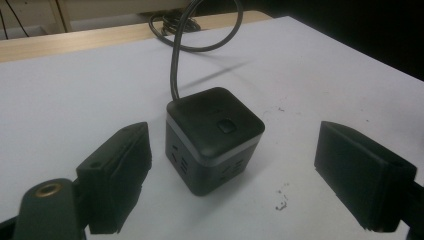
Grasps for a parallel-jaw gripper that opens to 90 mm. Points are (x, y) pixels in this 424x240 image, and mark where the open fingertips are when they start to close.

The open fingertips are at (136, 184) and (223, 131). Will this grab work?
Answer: No

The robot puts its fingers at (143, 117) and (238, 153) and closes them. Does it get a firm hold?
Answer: No

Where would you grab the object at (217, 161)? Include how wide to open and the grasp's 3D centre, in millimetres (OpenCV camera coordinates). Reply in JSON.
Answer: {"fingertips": [[164, 119], [260, 154]], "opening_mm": 88, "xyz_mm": [0, 14, 188]}

